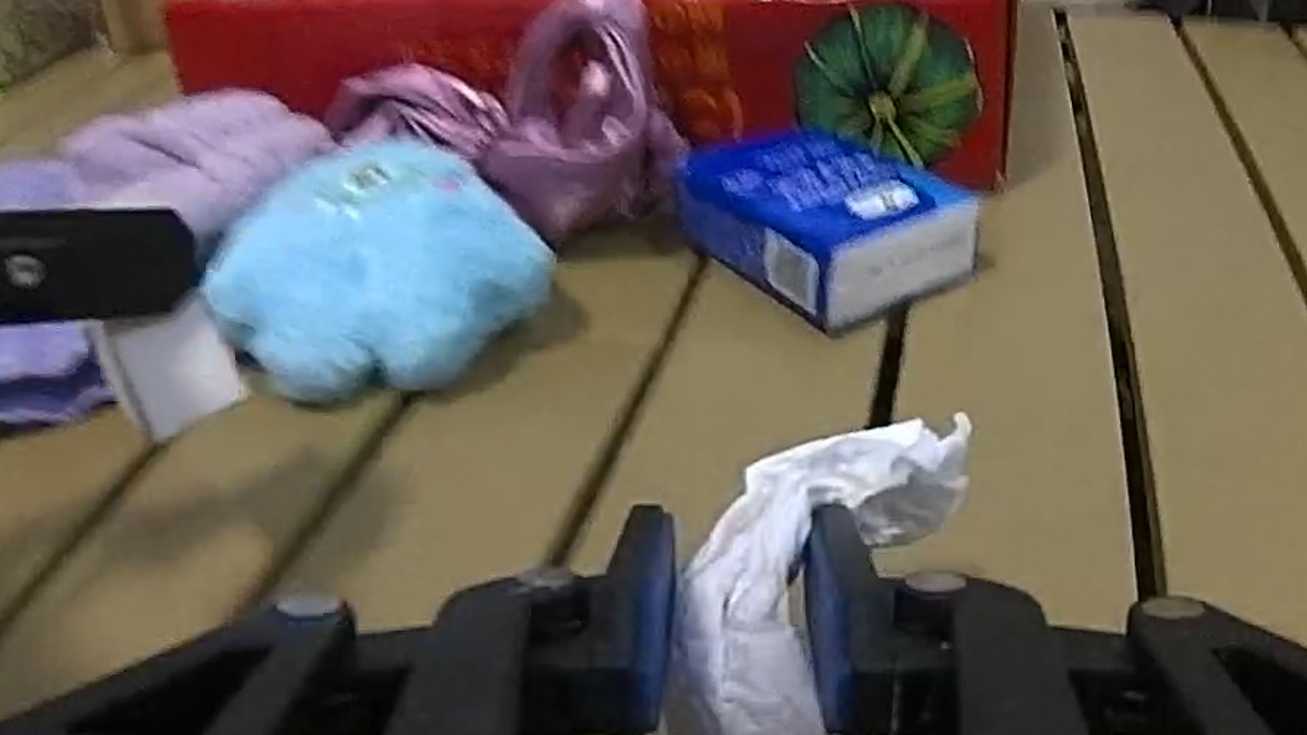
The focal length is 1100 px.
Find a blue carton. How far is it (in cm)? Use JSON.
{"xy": [846, 231], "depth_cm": 26.7}
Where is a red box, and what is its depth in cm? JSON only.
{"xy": [919, 66], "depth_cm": 32.0}
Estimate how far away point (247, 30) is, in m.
0.365
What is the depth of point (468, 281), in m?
0.264
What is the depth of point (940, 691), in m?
0.092
